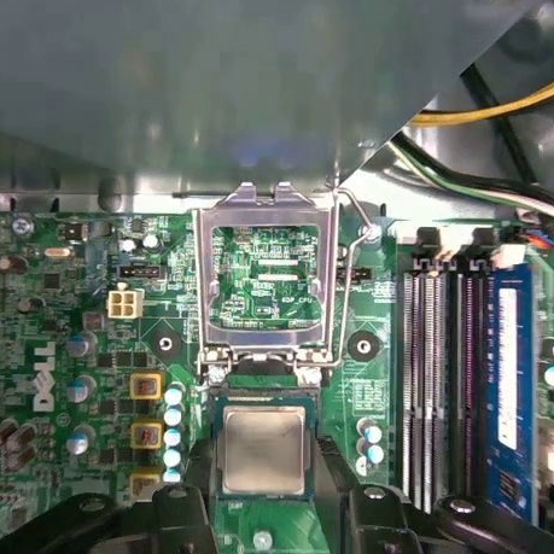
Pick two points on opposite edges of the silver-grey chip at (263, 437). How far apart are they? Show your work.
True size ≈ 3.2 cm
Edge pixels: (263, 406), (263, 494)
Size in the image = 494 − 406 = 88 px
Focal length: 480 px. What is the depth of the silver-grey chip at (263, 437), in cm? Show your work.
Distance = focal length × true size / size in the image = 480 × 3.2 / 88 = 17.5 cm
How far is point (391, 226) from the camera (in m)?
0.182
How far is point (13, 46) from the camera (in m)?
0.070
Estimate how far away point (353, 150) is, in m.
0.121
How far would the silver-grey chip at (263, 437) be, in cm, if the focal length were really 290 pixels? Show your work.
Distance = focal length × true size / size in the image = 290 × 3.2 / 88 = 10.5 cm
